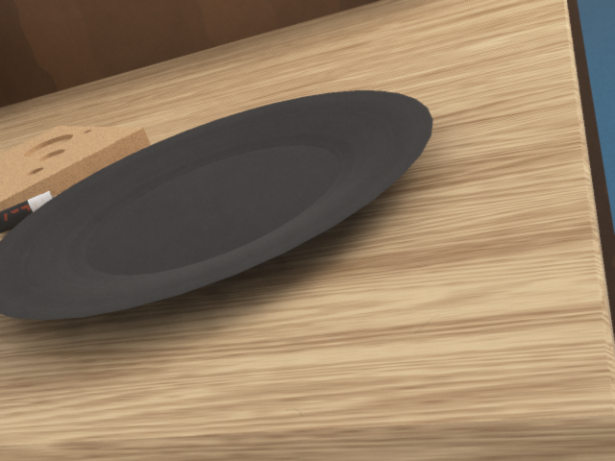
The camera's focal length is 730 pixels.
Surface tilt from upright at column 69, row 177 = 0°
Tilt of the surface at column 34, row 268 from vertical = 77°
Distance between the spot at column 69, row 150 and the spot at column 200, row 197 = 229 mm
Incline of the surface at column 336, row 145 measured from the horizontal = 17°
